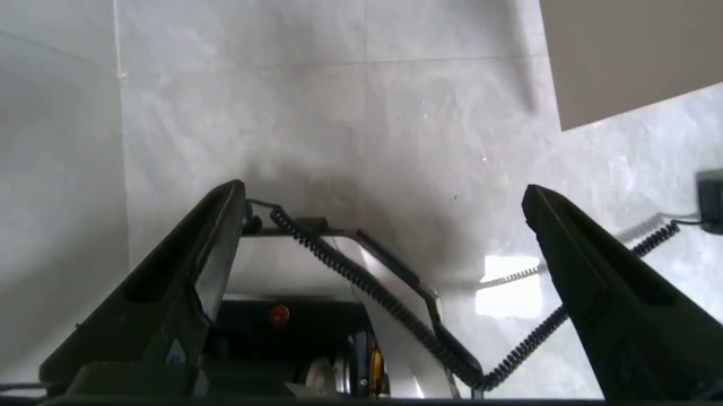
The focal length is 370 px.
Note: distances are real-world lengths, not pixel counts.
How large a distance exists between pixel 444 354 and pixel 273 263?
274mm

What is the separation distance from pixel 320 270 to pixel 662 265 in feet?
2.098

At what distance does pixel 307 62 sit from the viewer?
30.35 inches

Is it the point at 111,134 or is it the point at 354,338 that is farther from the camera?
the point at 111,134

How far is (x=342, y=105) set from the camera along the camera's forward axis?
76.2 cm

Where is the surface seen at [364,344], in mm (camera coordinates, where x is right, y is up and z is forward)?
(4, -212, 548)

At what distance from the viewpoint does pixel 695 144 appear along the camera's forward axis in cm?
66.1

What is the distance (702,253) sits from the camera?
2.206 feet

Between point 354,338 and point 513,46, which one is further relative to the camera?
point 513,46

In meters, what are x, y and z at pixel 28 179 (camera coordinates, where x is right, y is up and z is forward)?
(-0.582, 0.039, 0.639)

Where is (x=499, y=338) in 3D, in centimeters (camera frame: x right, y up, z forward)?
(28.3, -28.2, 75.7)

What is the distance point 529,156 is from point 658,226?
0.263m

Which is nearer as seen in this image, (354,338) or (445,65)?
(354,338)

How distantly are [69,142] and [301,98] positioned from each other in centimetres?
45.8

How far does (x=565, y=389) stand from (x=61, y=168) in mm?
1079

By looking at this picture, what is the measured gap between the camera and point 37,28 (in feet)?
2.140

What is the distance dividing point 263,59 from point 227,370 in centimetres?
60.6

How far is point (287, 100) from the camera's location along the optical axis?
0.779 meters

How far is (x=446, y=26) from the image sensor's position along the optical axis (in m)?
0.723

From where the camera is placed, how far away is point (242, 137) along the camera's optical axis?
79.8 cm

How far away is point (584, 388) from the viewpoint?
0.732 meters
